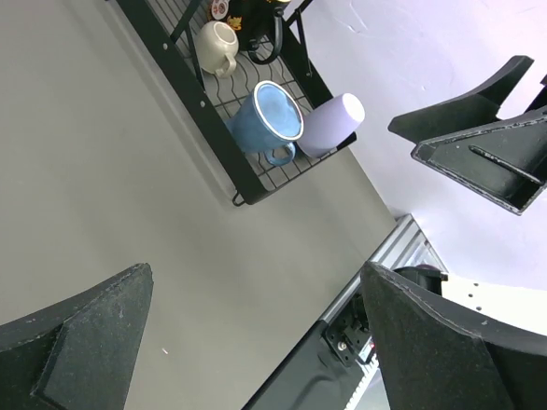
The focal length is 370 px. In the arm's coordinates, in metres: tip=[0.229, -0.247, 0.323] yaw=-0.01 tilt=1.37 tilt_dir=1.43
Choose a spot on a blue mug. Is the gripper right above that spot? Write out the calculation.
Blue mug: pixel (267, 116)
Spot straight below the gripper: (96, 350)
Gap right in the picture: about 0.145 m
Gap up in the picture: about 0.310 m
Picture right, in the arm's axes = (cos(yaw), sin(yaw)) = (cos(-0.01), sin(-0.01)) = (1.000, -0.010)
Picture up, in the arm's axes = (-sin(yaw), cos(yaw)) = (0.010, 1.000)
Move = gap right * picture right + gap up * picture up = 0.145 * (1.000, -0.010) + 0.310 * (0.010, 1.000) = (0.148, 0.309) m
Goal = tip + move = (0.229, -0.247) + (0.148, 0.309) = (0.377, 0.062) m
Distance to move = sqrt(0.148^2 + 0.309^2) = 0.343 m
Lined up (within 0.02 m)? 0.343 >= 0.02, so no
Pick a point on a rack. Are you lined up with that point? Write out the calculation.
Rack: pixel (184, 93)
Spot straight below the gripper: (96, 350)
Gap right in the picture: about 0.045 m
Gap up in the picture: about 0.353 m
Picture right, in the arm's axes = (cos(yaw), sin(yaw)) = (cos(-0.01), sin(-0.01)) = (1.000, -0.010)
Picture up, in the arm's axes = (-sin(yaw), cos(yaw)) = (0.010, 1.000)
Move = gap right * picture right + gap up * picture up = 0.045 * (1.000, -0.010) + 0.353 * (0.010, 1.000) = (0.049, 0.353) m
Goal = tip + move = (0.229, -0.247) + (0.049, 0.353) = (0.278, 0.106) m
Distance to move = sqrt(0.049^2 + 0.353^2) = 0.356 m
Lined up (within 0.02 m)? 0.356 >= 0.02, so no
